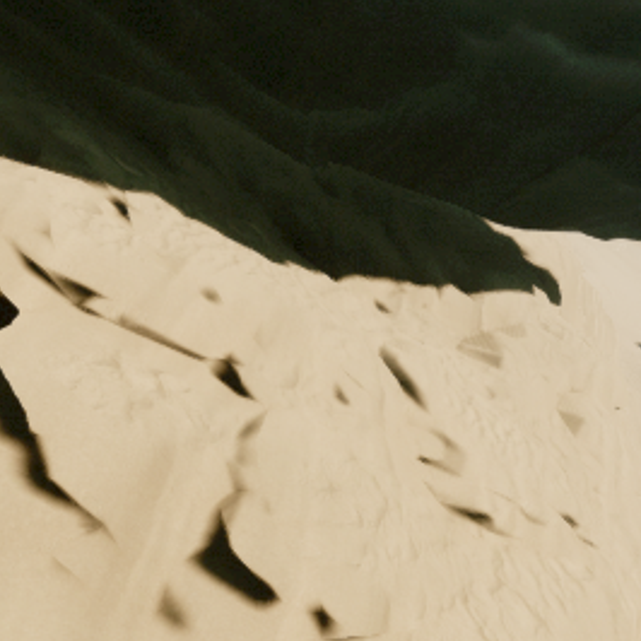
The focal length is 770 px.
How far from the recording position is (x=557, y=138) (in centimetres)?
1407

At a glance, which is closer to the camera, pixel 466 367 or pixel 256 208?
pixel 466 367

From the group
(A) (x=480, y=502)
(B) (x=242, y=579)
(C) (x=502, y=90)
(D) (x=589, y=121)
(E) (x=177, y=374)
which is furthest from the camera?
(D) (x=589, y=121)

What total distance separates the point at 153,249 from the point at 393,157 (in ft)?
21.1

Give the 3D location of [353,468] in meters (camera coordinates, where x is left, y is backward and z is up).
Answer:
(-0.41, -8.54, -1.64)

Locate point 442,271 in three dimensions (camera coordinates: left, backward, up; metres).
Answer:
(-2.58, -15.78, 1.01)

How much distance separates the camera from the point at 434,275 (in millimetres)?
15459

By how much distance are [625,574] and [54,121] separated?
384 inches

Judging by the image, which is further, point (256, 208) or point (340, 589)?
point (256, 208)

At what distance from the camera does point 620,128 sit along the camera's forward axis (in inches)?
523

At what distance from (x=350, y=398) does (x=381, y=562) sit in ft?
8.82

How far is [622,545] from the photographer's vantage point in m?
10.9

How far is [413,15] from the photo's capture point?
10.5 meters

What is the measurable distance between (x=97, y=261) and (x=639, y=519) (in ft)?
29.0

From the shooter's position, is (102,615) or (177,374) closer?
(102,615)

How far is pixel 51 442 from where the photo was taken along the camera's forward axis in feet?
22.2

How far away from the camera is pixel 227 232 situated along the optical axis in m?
11.7

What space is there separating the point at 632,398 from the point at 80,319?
26651mm

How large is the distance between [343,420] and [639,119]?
811cm

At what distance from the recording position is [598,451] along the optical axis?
12444 millimetres

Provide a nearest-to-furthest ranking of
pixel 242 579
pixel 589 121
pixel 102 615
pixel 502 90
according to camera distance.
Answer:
1. pixel 102 615
2. pixel 242 579
3. pixel 502 90
4. pixel 589 121

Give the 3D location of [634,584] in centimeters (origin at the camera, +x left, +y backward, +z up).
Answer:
(-444, -1012, -375)

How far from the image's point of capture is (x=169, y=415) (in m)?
7.77
